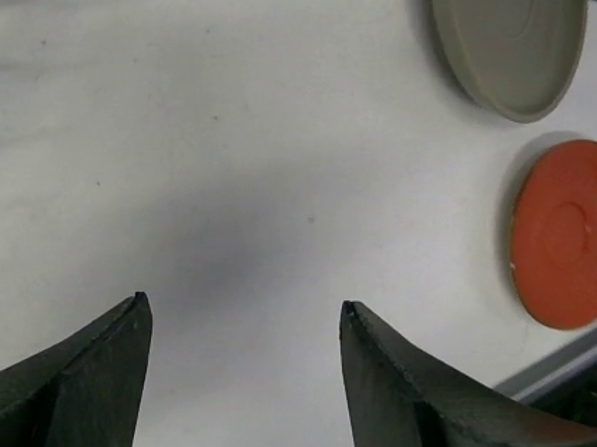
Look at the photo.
The pale grey-beige plate at column 510, row 27 should sit in the middle of the final image. Trimming is not allowed, only adding canvas: which side, right or left? Answer: right
Does the left side of the frame lie nearer to the pale grey-beige plate at column 510, row 27 than the right side does? Answer: no
